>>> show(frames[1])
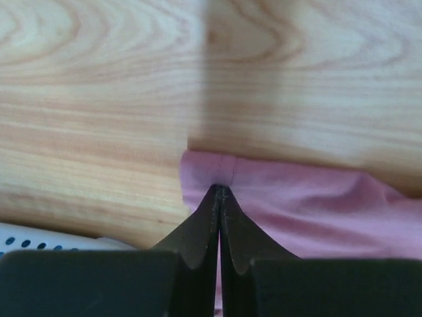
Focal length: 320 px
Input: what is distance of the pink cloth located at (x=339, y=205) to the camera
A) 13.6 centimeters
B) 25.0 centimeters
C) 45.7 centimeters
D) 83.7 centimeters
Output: A)
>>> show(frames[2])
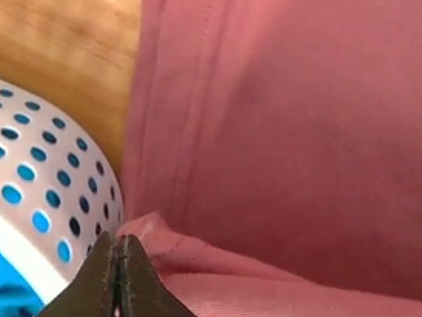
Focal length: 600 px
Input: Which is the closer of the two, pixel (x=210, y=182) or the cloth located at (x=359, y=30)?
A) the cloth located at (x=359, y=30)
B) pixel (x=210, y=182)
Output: A)
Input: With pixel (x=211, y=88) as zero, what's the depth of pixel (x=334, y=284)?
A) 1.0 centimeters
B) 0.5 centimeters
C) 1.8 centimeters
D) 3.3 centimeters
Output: D)
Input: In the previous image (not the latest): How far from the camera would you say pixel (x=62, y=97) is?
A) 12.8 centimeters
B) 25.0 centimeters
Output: A)
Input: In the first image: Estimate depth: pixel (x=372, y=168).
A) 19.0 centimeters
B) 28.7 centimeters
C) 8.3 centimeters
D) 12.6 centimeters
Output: D)
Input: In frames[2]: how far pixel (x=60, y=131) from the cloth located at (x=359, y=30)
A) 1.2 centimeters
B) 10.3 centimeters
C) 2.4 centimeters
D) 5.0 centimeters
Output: B)
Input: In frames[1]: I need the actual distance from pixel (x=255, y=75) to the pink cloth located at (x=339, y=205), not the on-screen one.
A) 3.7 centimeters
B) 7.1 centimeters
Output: B)
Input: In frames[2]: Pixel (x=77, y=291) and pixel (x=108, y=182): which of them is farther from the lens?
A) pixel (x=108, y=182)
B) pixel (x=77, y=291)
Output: A)
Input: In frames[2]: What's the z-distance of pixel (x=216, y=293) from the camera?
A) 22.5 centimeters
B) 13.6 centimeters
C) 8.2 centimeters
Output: A)
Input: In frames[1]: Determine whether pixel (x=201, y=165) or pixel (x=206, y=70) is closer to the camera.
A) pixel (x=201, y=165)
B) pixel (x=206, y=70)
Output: B)
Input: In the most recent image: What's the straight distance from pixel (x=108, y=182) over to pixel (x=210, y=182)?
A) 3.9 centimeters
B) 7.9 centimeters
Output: A)
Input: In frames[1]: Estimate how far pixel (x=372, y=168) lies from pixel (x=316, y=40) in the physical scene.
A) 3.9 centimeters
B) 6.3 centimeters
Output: B)
